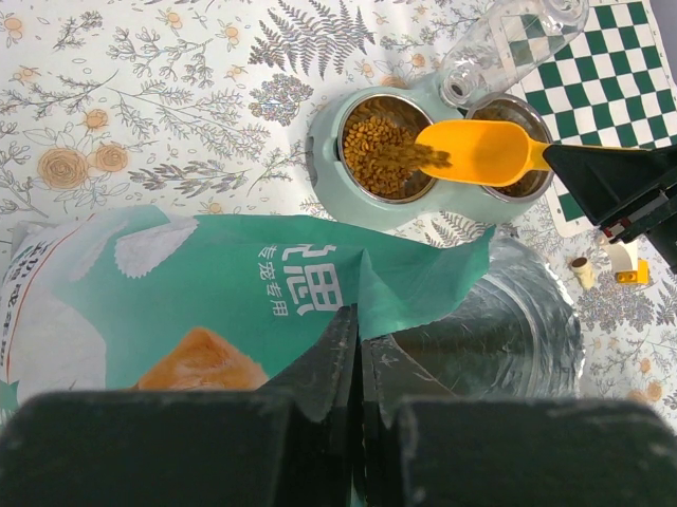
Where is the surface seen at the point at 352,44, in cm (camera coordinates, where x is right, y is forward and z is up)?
(1.8, 53.7, 24.6)

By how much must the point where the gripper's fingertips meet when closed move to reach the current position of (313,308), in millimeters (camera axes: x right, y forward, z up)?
(-17, 39, -3)

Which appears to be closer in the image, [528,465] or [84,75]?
[528,465]

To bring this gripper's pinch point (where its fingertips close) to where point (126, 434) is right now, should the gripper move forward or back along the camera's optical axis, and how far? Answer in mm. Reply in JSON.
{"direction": "back", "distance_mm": 116}

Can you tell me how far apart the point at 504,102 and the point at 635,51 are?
1.124 ft

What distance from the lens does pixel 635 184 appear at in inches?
12.93

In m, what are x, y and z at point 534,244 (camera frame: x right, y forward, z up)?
(0.257, 0.579, 0.012)

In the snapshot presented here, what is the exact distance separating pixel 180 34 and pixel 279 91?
0.113 metres

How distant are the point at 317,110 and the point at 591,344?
0.467 meters

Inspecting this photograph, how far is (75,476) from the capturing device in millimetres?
31

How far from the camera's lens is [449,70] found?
493 millimetres

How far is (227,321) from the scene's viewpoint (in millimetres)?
209

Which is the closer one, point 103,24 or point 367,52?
point 103,24

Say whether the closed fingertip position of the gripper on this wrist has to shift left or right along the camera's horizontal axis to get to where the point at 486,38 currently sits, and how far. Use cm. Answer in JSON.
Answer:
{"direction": "right", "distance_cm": 13.4}

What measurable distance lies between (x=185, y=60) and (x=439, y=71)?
0.887ft

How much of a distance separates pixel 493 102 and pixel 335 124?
0.202 m

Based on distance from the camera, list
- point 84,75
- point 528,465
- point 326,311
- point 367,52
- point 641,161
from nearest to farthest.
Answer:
1. point 528,465
2. point 326,311
3. point 641,161
4. point 84,75
5. point 367,52

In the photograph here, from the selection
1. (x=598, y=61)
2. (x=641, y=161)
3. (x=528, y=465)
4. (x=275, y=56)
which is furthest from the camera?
(x=598, y=61)

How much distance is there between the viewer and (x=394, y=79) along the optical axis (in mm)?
547

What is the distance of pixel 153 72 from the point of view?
1.526 ft

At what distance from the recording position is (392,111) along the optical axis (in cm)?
49.8

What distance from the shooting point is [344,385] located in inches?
3.35

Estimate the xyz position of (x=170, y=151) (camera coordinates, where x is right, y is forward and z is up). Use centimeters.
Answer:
(-16.5, 46.0, 10.1)

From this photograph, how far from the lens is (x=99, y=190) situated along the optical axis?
17.18 inches

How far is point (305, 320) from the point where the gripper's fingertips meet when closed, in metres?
0.047

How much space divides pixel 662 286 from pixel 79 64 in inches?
30.98

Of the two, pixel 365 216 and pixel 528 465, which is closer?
pixel 528 465
